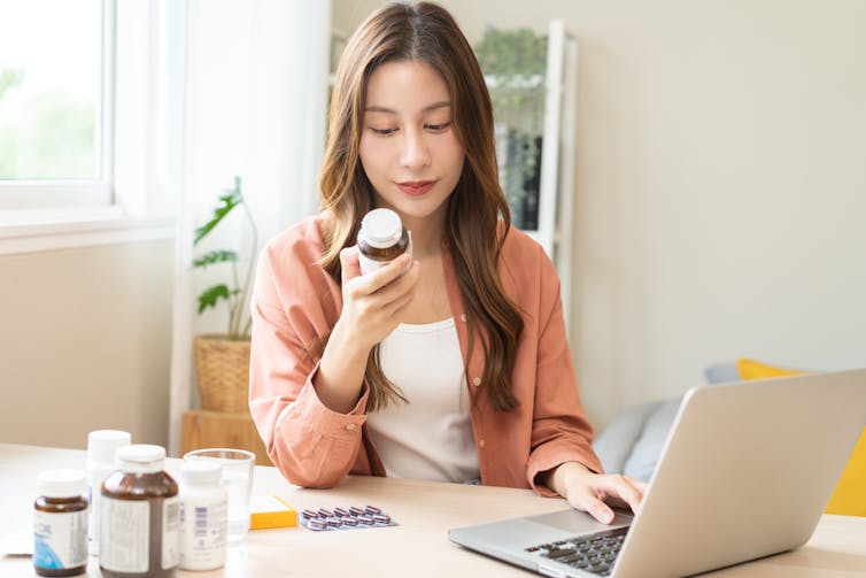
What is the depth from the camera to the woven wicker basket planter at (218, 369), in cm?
262.3
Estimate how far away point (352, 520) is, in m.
1.244
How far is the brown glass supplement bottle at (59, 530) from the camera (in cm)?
98.2
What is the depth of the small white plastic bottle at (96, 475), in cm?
106.1
